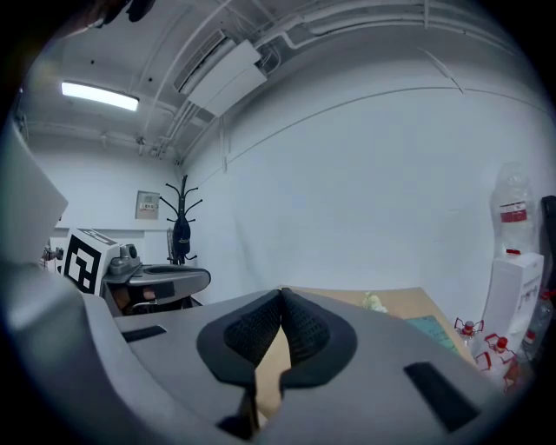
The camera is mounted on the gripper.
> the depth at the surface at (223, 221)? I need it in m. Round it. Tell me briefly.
The surface at (223, 221) sits 1.7 m from the camera.
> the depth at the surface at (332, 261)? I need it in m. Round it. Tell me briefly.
The surface at (332, 261) sits 0.9 m from the camera.
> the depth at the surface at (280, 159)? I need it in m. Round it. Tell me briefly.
The surface at (280, 159) sits 1.2 m from the camera.
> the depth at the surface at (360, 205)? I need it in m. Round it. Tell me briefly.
The surface at (360, 205) sits 0.8 m from the camera.
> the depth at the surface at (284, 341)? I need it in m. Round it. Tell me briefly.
The surface at (284, 341) sits 0.4 m from the camera.
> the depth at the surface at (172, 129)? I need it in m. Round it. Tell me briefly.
The surface at (172, 129) sits 1.8 m from the camera.
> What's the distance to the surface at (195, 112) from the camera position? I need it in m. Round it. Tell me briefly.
Looking through the camera, the surface at (195, 112) is about 1.7 m away.
